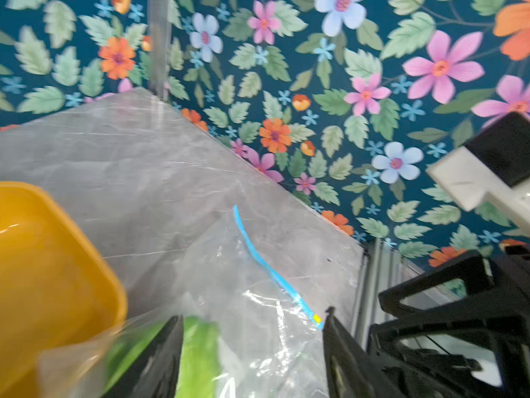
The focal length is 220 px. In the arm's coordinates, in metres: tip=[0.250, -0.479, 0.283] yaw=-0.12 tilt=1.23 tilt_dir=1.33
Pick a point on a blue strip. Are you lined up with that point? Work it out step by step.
Blue strip: at (254, 253)
Spot straight below the gripper: (185, 386)
Gap right in the picture ≈ 0.087 m
Gap up in the picture ≈ 0.188 m
Picture right, in the arm's axes = (cos(yaw), sin(yaw)) = (cos(-0.12), sin(-0.12)) = (0.993, -0.120)
Picture up, in the arm's axes = (-sin(yaw), cos(yaw)) = (0.120, 0.993)
Move = gap right × picture right + gap up × picture up = 0.087 × (0.993, -0.120) + 0.188 × (0.120, 0.993) = (0.109, 0.176) m
Goal = tip + move = (0.250, -0.479) + (0.109, 0.176) = (0.359, -0.303) m
Length of the move = √(0.109² + 0.176²) = 0.207 m
Lined up (within 0.02 m)? 0.207 ≥ 0.02, so no
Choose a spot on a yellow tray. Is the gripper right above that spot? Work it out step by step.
Yellow tray: at (35, 292)
Spot straight below the gripper: (185, 386)
Gap right in the picture ≈ -0.203 m
Gap up in the picture ≈ 0.081 m
Picture right, in the arm's axes = (cos(yaw), sin(yaw)) = (cos(-0.12), sin(-0.12)) = (0.993, -0.120)
Picture up, in the arm's axes = (-sin(yaw), cos(yaw)) = (0.120, 0.993)
Move = gap right × picture right + gap up × picture up = -0.203 × (0.993, -0.120) + 0.081 × (0.120, 0.993) = (-0.192, 0.105) m
Goal = tip + move = (0.250, -0.479) + (-0.192, 0.105) = (0.058, -0.374) m
Length of the move = √((-0.192)² + 0.105²) = 0.219 m
Lined up (within 0.02 m)? 0.219 ≥ 0.02, so no
